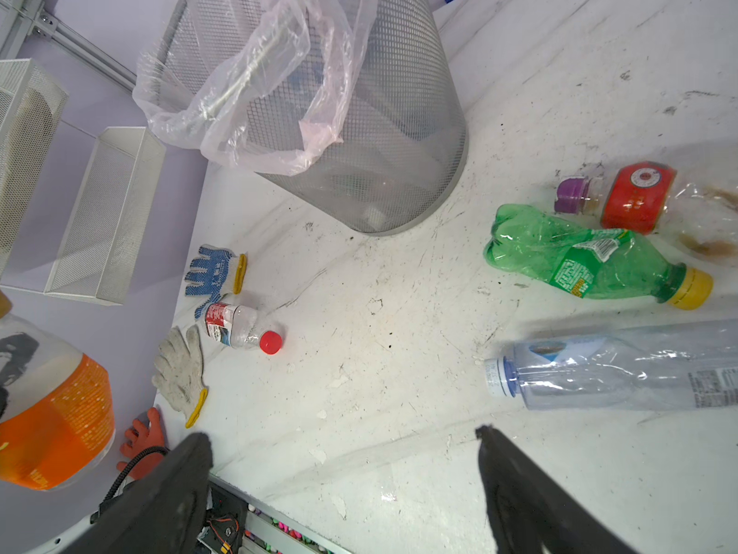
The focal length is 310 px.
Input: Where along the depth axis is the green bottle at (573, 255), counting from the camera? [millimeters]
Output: The camera is 293mm from the green bottle at (573, 255).
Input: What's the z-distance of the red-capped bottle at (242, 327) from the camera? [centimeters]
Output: Roughly 49.4cm.
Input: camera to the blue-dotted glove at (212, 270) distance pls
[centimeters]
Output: Around 64.7cm.
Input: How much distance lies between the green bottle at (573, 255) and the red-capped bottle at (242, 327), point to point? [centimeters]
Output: approx 44.6cm
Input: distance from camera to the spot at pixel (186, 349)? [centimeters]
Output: I'd say 62.9cm.
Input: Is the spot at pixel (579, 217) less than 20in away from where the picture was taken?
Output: yes
